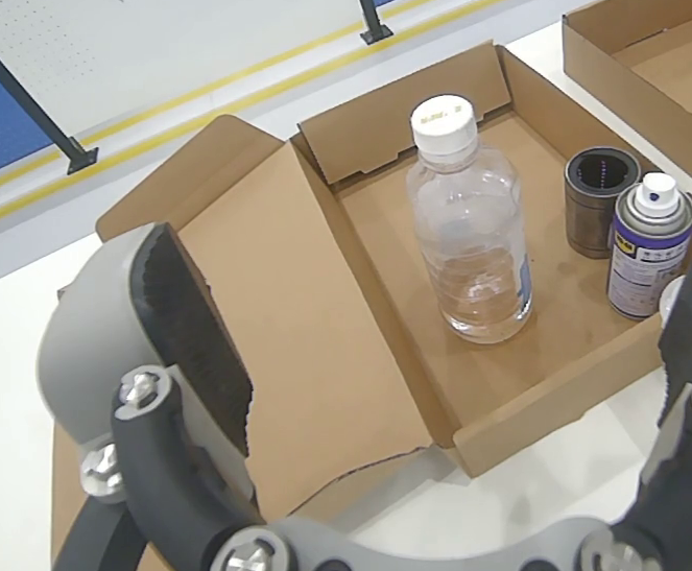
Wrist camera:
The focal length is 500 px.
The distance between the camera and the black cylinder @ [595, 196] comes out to twelve inches.
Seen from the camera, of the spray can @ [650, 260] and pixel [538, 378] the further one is pixel [538, 378].
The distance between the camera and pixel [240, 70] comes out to ninety-four inches.
